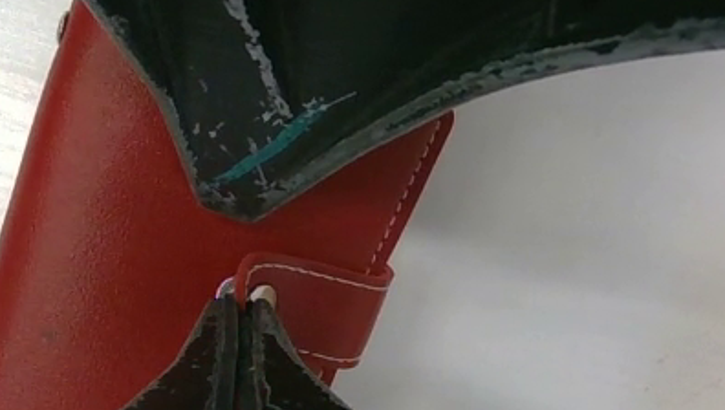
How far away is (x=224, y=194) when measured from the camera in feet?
0.440

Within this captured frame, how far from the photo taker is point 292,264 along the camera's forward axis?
152 millimetres

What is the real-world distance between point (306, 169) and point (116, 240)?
4.9 centimetres

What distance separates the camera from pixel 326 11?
3.82 inches

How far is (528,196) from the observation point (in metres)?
0.190

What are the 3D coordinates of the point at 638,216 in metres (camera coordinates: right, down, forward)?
(0.064, 0.003, 0.199)

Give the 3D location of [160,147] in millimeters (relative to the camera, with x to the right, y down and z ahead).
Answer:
(-38, -11, 144)

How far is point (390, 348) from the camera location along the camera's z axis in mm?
190

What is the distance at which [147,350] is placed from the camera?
6.04 inches

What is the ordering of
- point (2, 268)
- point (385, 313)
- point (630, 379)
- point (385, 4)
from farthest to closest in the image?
point (630, 379) > point (385, 313) > point (2, 268) > point (385, 4)

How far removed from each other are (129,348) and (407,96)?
0.286 ft

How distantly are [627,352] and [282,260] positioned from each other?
101 mm

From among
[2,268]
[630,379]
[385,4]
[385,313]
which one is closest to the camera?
[385,4]

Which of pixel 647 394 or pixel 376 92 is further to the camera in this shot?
pixel 647 394

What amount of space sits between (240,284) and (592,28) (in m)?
0.091

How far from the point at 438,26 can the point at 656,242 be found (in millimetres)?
130

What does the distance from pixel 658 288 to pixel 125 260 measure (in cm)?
13.0

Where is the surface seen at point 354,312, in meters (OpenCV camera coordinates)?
(-0.002, 0.022, 0.160)

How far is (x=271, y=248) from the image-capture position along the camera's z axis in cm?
15.3

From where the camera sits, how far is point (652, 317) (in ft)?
0.677

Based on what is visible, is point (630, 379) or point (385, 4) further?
point (630, 379)

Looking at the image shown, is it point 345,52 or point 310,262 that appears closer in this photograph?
point 345,52

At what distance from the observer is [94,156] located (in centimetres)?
14.2
